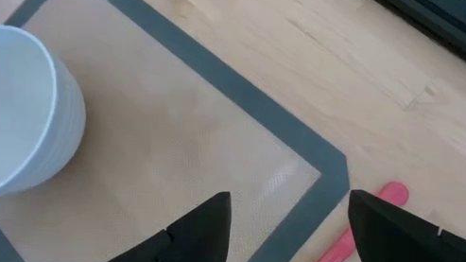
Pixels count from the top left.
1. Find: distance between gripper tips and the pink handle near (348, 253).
About 5.9 in
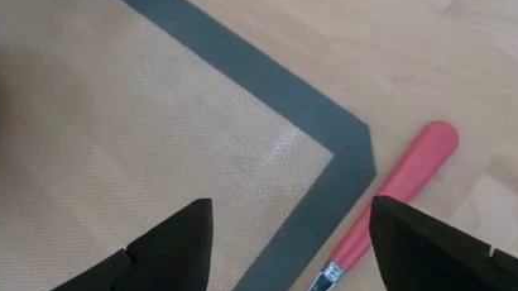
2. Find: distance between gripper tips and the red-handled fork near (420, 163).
About 5.5 in
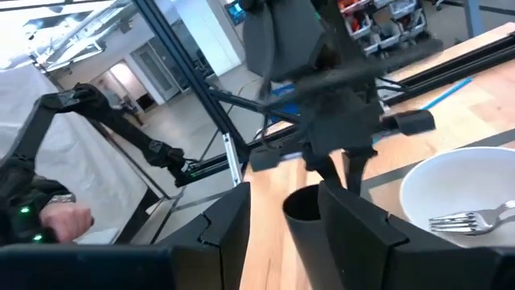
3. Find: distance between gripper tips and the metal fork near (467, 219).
About 12.6 in
